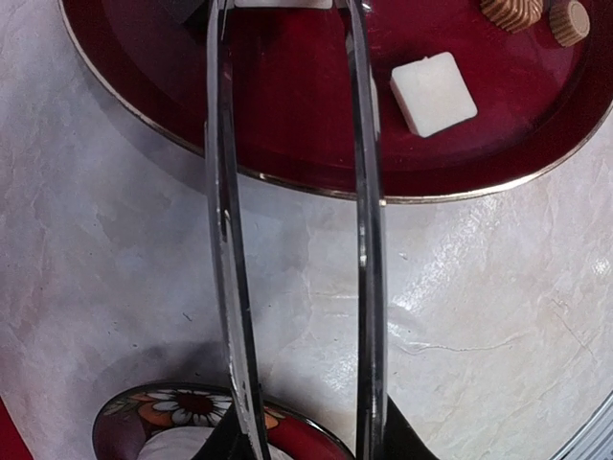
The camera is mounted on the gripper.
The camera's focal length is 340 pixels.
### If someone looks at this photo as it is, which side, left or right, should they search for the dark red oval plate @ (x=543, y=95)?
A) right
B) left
A

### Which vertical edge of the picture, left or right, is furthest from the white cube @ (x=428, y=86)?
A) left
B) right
A

